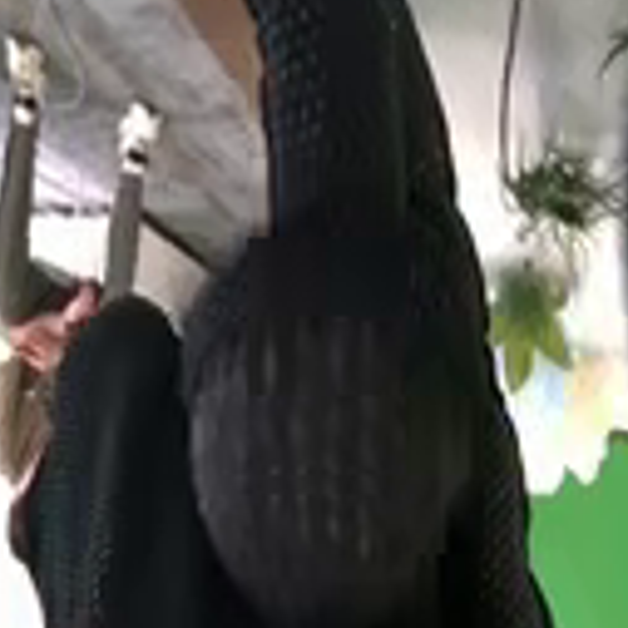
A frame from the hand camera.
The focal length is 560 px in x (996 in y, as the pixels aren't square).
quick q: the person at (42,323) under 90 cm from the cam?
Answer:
No
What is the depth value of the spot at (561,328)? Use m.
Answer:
0.22 m
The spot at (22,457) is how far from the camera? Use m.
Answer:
2.04 m
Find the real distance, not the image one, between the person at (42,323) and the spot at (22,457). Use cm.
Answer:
29 cm
